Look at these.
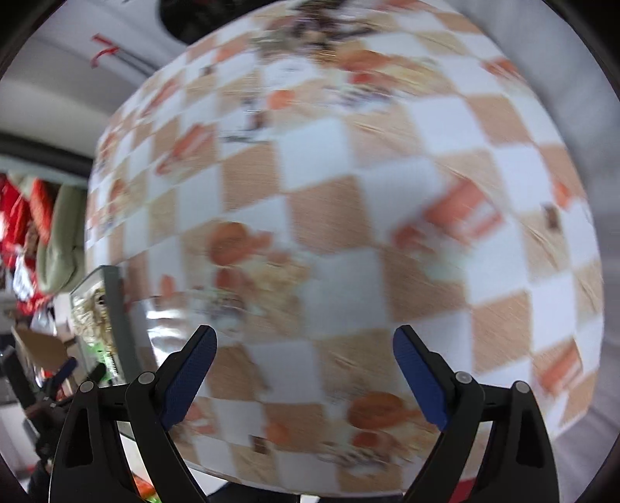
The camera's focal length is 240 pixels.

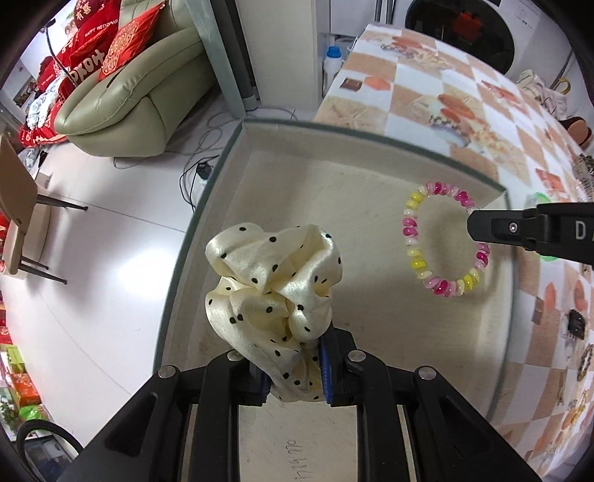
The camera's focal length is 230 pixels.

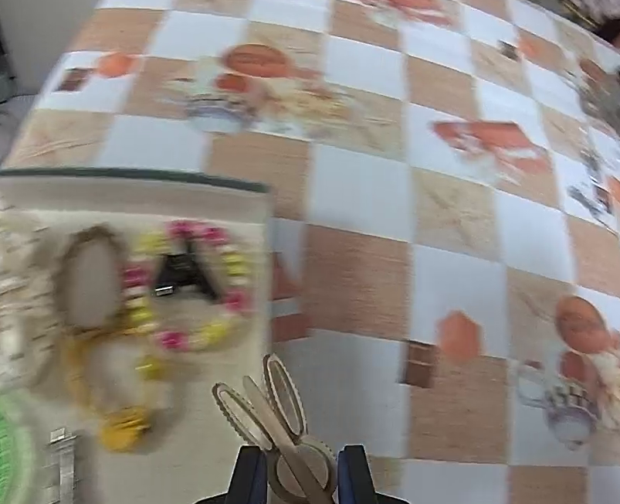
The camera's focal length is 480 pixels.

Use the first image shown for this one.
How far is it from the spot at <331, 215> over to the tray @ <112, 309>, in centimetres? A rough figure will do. 32 centimeters
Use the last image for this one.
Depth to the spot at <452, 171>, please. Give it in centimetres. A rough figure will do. 33 centimeters
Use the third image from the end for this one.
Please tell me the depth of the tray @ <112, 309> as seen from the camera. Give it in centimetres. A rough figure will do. 26 centimeters
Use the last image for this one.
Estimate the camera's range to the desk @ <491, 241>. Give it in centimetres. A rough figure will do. 30 centimeters
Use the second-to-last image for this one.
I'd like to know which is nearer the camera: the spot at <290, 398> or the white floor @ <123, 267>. the spot at <290, 398>
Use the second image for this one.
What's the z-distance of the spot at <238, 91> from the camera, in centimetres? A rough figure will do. 73 centimeters
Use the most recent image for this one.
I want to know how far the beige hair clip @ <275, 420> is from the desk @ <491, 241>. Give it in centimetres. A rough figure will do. 23 centimeters
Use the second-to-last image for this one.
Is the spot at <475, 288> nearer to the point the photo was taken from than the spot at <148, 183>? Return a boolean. true
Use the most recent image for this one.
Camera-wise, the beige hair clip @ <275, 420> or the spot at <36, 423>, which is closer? the beige hair clip @ <275, 420>
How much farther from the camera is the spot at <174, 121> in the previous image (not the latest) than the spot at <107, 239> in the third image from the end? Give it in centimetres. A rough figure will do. 36 centimeters
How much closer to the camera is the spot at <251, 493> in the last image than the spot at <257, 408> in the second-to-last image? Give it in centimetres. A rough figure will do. 3 centimeters
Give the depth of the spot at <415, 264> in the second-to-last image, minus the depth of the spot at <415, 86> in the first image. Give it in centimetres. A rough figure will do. -5 centimeters
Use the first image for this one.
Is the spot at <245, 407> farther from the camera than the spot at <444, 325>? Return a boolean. true
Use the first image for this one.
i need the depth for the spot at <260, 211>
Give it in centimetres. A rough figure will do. 21 centimeters
